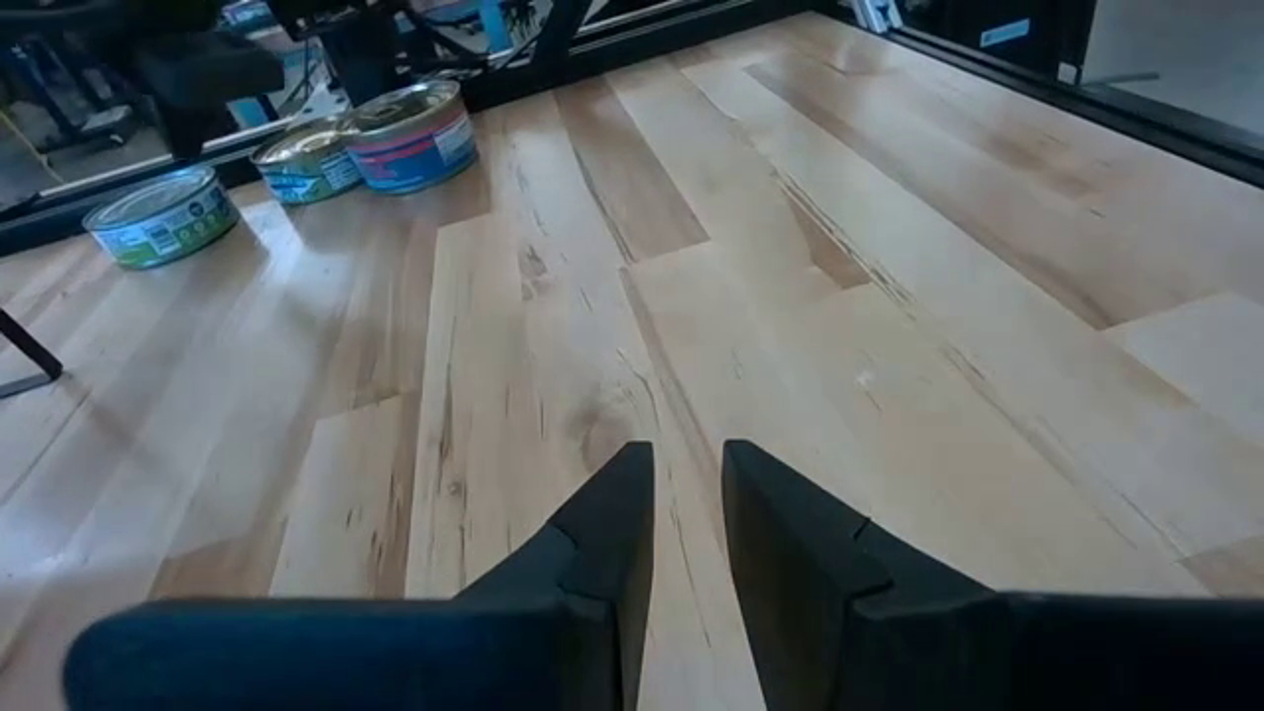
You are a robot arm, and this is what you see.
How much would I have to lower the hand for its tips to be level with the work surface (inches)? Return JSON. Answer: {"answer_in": 2.4}
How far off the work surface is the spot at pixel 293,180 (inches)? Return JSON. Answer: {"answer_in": 0.7}
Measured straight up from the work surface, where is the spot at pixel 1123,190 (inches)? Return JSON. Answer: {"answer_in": 0.0}
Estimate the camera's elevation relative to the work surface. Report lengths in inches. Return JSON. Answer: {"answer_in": 5.8}
